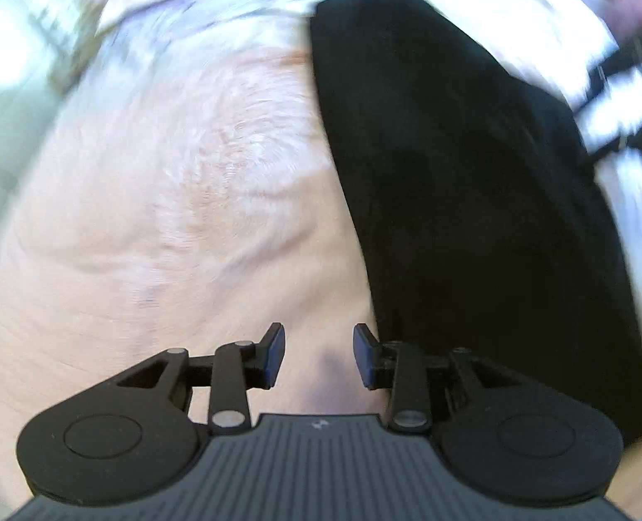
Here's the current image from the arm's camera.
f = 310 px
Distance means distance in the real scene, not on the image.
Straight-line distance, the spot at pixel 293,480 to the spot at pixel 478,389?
5.2 cm
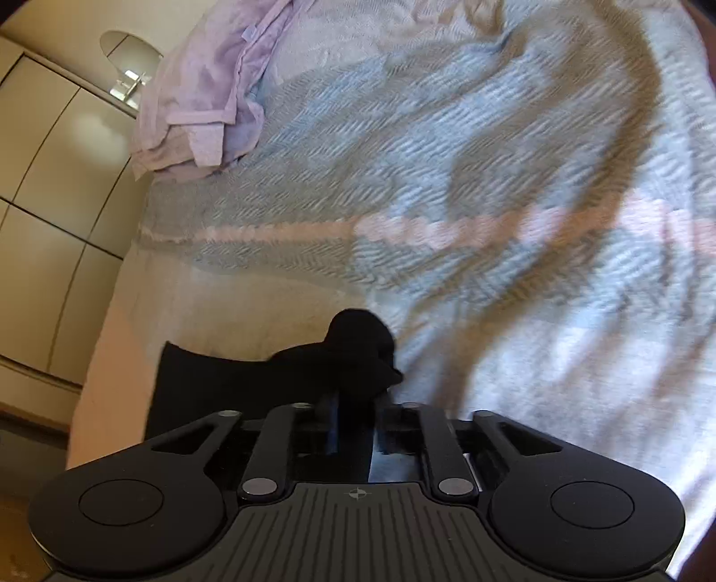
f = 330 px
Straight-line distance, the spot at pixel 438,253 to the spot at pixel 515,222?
5.6 cm
